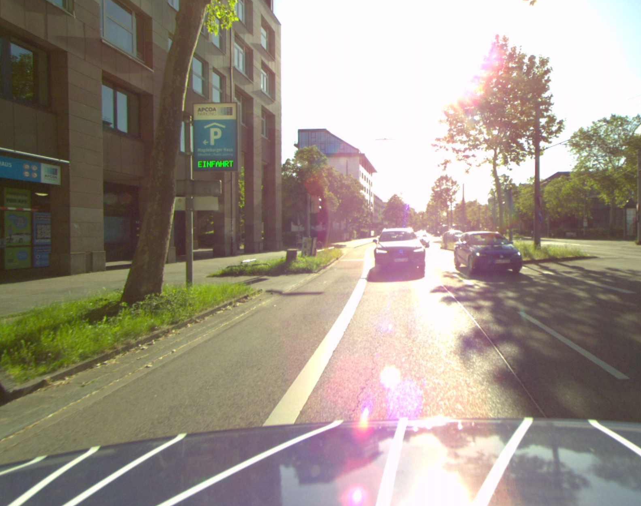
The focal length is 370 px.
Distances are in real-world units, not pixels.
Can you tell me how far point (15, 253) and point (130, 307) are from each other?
11.5m

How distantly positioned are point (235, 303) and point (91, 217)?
8.56 metres

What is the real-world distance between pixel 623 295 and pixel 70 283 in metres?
15.5

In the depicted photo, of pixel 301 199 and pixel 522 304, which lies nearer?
pixel 522 304

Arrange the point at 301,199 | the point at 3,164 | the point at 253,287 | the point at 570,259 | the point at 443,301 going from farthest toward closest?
the point at 301,199
the point at 570,259
the point at 3,164
the point at 253,287
the point at 443,301

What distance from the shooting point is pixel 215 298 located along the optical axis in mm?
8894

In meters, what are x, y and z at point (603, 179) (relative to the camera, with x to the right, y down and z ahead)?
(35.76, -9.24, 39.49)

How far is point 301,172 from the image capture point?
39.8m

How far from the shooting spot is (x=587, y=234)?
50760mm

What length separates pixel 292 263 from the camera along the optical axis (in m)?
15.1

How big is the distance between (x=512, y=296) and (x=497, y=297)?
37 cm

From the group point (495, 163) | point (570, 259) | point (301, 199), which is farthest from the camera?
point (301, 199)

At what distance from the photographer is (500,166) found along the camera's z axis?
895 inches

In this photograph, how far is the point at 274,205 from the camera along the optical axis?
30.1 meters

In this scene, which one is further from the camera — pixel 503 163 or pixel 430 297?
pixel 503 163

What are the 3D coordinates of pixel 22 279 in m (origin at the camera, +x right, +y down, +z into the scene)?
(-9.25, 0.78, 14.59)

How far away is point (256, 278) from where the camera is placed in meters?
13.7

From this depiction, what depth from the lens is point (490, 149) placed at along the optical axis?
73.6ft

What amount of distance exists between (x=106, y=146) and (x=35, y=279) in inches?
204

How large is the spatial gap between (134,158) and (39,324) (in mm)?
11263

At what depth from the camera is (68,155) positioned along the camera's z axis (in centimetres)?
1399

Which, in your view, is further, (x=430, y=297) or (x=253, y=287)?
(x=253, y=287)

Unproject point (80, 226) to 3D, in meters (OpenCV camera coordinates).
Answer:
(-7.64, -0.95, 14.45)
